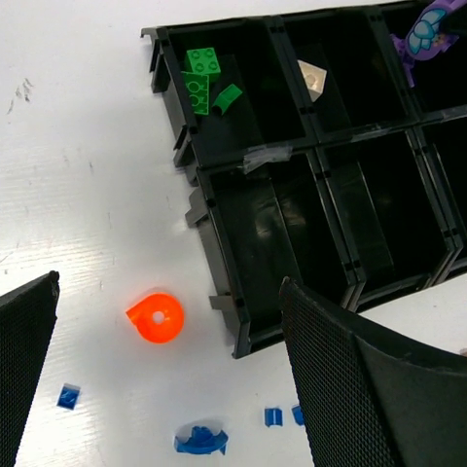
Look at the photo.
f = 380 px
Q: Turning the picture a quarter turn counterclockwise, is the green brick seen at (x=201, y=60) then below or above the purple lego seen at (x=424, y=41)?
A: Below.
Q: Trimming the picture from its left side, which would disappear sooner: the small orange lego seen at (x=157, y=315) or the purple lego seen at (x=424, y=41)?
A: The small orange lego.
